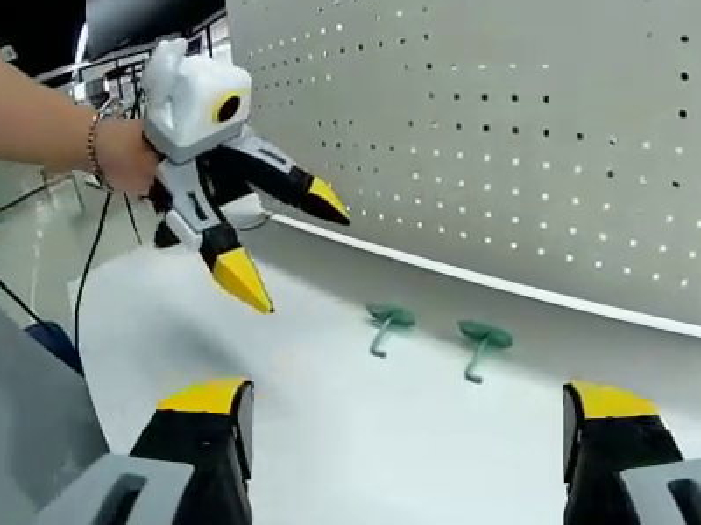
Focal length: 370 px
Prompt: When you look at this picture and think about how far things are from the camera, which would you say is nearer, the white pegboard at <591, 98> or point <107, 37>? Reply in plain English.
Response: The white pegboard at <591, 98>.

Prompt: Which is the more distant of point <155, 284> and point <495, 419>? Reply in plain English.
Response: Probably point <155, 284>.

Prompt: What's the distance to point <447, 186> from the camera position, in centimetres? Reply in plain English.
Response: The depth is 32.3 centimetres.

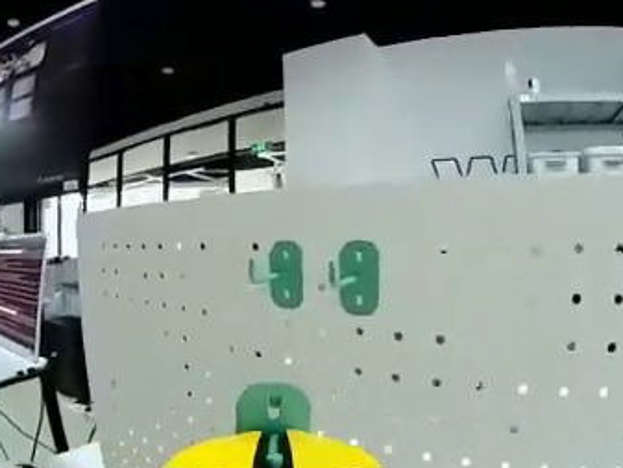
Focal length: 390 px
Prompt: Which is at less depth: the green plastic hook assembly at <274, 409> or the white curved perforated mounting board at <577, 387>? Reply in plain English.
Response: The green plastic hook assembly is nearer.

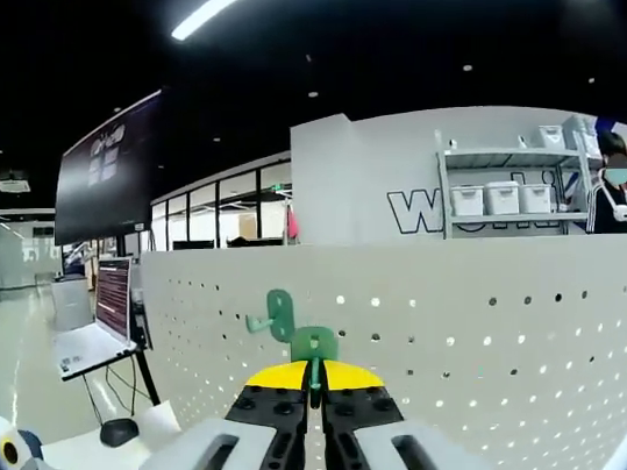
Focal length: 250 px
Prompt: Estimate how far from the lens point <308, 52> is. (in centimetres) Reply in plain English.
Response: I'd say 183.2 centimetres.

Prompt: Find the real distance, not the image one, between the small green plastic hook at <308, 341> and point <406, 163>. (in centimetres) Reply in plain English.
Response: approx 263.6 centimetres

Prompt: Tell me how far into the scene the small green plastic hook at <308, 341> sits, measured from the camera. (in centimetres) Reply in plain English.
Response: Somewhere near 11.8 centimetres.

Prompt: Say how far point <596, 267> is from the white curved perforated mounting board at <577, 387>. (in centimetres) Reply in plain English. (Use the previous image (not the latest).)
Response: roughly 6.6 centimetres

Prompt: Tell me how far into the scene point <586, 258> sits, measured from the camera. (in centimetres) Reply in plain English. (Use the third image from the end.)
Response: Estimated at 25.7 centimetres.

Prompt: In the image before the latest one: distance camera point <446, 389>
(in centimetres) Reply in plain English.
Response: It's roughly 20.7 centimetres from the lens.

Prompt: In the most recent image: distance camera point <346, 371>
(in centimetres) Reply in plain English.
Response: 9.4 centimetres.

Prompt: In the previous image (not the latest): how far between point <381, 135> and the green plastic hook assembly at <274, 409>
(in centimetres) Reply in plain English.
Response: It comes to 269.6 centimetres.

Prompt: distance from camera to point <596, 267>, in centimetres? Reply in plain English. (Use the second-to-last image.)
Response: 16.8 centimetres, roughly.

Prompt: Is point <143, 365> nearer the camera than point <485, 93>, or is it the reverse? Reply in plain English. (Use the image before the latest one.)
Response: Point <143, 365>.

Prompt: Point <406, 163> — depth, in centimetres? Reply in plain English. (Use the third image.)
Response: I'd estimate 241.8 centimetres.

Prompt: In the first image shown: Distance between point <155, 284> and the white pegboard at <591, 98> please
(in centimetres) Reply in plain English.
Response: About 52.1 centimetres.

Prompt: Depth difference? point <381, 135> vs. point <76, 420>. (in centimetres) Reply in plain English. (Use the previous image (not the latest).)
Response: Depth difference is 80.2 centimetres.

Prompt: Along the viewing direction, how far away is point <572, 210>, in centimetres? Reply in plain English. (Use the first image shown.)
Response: Looks like 24.8 centimetres.

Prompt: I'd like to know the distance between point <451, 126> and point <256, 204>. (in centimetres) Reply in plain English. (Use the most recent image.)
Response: Just about 300.1 centimetres.

